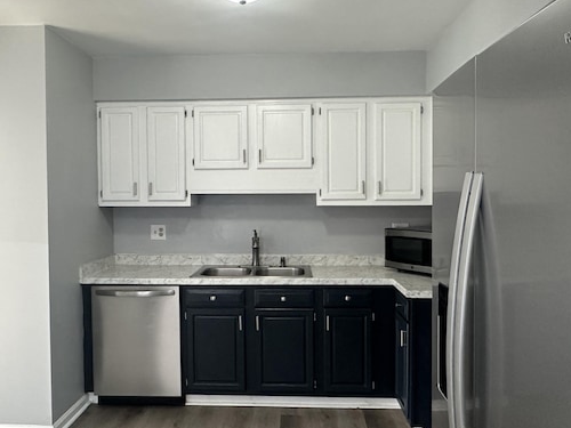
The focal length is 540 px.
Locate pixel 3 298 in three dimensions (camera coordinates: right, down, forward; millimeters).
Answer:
(-1696, 509, 3167)

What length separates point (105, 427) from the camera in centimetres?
337

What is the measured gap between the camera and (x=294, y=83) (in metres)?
3.86

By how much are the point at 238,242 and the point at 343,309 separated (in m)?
1.09

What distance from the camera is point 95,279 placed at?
362 cm

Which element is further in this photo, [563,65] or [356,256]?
[356,256]

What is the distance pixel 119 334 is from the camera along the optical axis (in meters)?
3.66

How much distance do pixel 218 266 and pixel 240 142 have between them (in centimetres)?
101

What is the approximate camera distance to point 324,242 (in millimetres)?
4260

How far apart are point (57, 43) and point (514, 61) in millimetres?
3016

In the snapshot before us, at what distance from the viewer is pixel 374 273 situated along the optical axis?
3.87 m

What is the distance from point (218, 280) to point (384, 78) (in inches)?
72.8

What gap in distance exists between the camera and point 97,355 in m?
3.68

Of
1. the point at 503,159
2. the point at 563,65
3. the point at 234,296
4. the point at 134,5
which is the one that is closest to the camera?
the point at 563,65

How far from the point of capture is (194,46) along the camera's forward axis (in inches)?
142

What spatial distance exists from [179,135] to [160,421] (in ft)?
6.48

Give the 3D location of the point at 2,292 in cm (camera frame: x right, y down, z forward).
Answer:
(-170, 47, 317)

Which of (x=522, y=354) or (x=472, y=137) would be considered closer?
(x=522, y=354)

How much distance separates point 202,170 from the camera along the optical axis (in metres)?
3.90

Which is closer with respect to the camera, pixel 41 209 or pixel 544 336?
pixel 544 336

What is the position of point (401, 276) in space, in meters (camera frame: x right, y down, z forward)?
(0.79, 0.43, 3.69)

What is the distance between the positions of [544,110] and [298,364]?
3041 mm

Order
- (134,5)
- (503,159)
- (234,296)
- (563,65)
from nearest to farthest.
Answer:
(563,65), (503,159), (134,5), (234,296)
